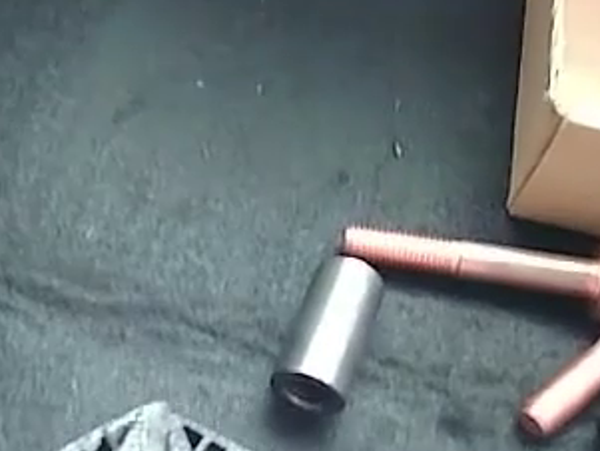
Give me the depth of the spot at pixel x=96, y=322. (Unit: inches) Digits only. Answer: 8.1
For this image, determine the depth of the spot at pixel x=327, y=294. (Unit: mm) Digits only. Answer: 206
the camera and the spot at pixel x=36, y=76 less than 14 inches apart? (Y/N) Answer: Y
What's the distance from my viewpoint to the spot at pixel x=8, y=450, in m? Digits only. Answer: 0.185
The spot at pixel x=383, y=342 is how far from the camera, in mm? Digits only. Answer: 214
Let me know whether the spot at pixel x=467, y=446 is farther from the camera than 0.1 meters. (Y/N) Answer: Y
